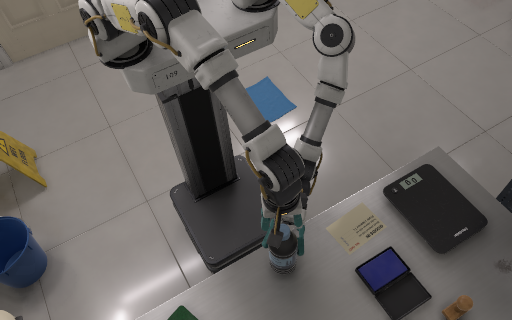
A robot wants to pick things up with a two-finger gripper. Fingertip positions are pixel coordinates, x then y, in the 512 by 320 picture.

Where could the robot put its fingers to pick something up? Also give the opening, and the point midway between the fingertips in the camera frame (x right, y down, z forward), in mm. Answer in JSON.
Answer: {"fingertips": [[452, 295], [471, 315]], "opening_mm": 52, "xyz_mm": [445, 315, 910]}

